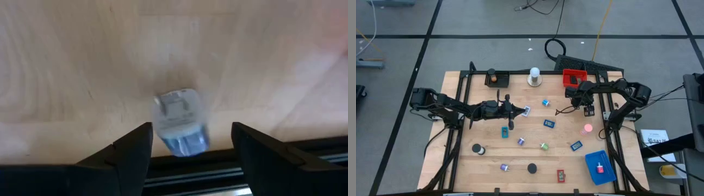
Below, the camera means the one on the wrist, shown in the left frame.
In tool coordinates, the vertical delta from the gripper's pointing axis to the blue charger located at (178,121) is 0.2 cm up.
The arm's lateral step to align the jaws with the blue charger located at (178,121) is 0.8 cm to the left.
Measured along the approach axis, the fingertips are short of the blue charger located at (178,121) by 0.6 cm.
